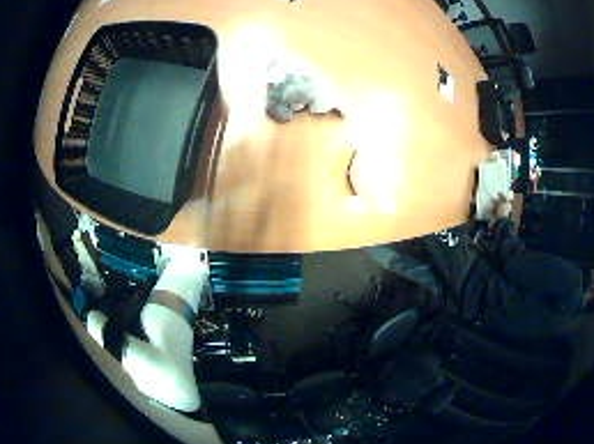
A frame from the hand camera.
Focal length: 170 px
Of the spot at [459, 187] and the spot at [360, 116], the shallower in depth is the spot at [360, 116].
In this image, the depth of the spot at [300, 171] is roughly 37 cm.
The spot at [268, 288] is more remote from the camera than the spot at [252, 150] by 14 cm.
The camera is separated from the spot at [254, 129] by 32 cm.
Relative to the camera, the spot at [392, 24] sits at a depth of 27 cm.
